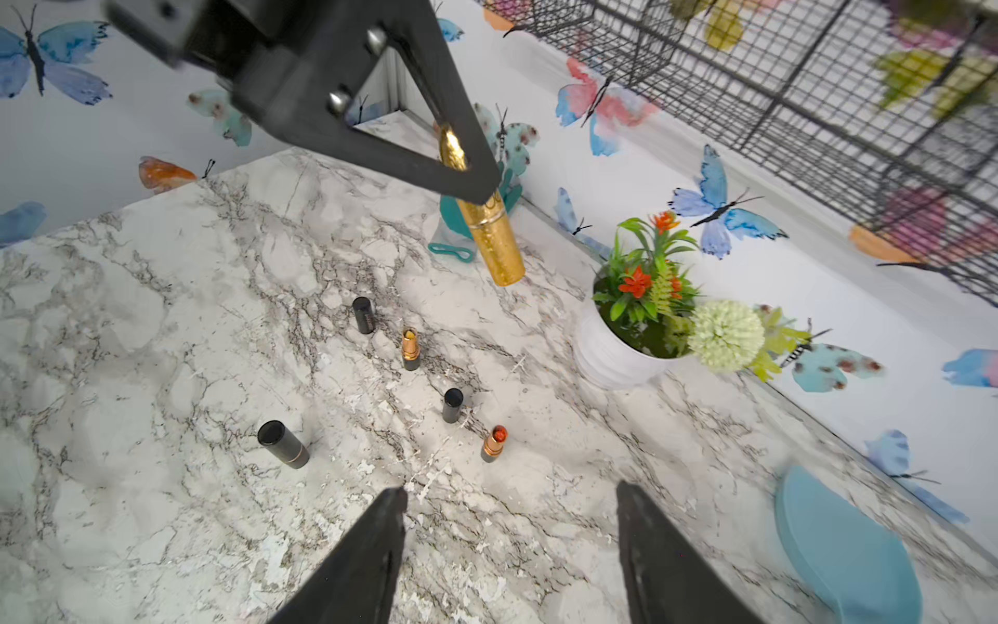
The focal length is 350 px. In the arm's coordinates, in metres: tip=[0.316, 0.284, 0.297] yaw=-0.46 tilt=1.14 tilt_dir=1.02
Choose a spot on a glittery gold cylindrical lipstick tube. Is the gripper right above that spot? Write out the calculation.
Glittery gold cylindrical lipstick tube: at (495, 244)
Spot straight below the gripper: (440, 573)
Gap right in the picture ≈ -0.004 m
Gap up in the picture ≈ 0.101 m
Picture right, in the arm's axes = (cos(yaw), sin(yaw)) = (cos(-0.46), sin(-0.46)) = (0.896, -0.444)
Picture up, in the arm's axes = (-sin(yaw), cos(yaw)) = (0.444, 0.896)
Move = gap right × picture right + gap up × picture up = -0.004 × (0.896, -0.444) + 0.101 × (0.444, 0.896) = (0.041, 0.092) m
Goal = tip + move = (0.316, 0.284) + (0.041, 0.092) = (0.357, 0.376) m
Distance to move = √(0.041² + 0.092²) = 0.101 m
Lined up (within 0.02 m)? 0.101 ≥ 0.02, so no
